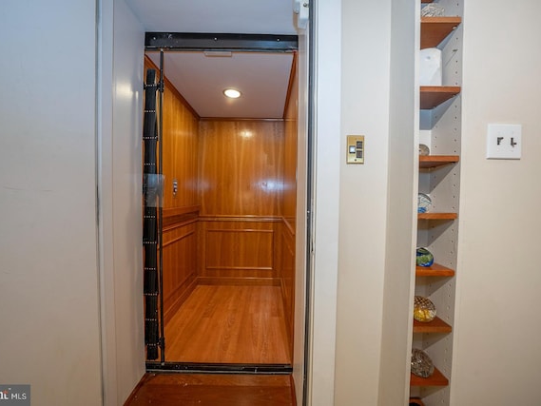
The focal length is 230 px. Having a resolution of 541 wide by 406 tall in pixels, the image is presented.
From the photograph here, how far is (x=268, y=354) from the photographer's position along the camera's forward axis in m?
1.76

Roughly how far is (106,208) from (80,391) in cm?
79

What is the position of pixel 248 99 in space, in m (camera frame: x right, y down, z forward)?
(-0.25, -1.17, 2.55)

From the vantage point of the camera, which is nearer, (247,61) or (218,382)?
(218,382)

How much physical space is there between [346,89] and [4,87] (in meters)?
1.19

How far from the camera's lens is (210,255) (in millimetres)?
3183

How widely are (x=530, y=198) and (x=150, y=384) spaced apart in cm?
222

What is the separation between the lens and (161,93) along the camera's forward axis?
1545 millimetres

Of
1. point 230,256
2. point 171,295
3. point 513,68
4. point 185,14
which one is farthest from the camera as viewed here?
point 230,256

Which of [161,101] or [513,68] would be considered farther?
[161,101]

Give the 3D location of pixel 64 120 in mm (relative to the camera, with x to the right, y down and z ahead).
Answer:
(-819, -328, 894)

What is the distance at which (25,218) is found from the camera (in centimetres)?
77

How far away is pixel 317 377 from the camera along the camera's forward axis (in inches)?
36.3

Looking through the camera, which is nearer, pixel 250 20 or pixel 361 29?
pixel 361 29

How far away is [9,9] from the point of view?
2.33ft

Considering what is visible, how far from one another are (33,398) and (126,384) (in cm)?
65

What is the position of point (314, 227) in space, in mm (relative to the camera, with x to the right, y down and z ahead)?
(176, 100, 924)

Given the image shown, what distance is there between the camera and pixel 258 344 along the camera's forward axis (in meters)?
1.87

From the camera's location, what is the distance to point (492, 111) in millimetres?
863

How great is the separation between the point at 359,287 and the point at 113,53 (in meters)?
1.64

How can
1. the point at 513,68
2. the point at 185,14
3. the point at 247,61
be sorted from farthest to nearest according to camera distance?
1. the point at 247,61
2. the point at 185,14
3. the point at 513,68

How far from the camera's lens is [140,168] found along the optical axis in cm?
148

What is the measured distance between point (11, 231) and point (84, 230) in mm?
268
